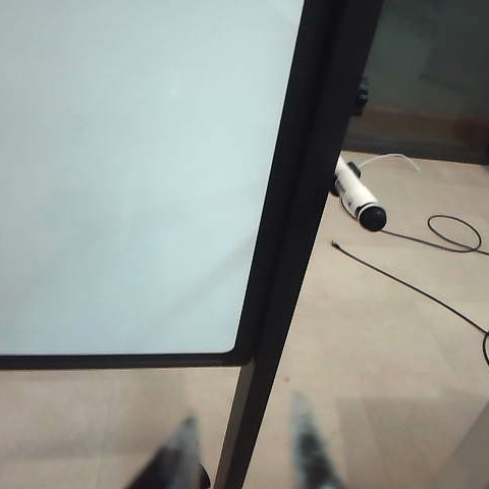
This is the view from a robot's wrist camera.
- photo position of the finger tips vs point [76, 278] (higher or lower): Lower.
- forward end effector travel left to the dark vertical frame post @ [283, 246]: 19.6 cm.
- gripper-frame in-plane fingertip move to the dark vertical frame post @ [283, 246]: 0.1 cm to the right and 7.9 cm down.
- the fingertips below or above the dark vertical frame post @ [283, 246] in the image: Below.
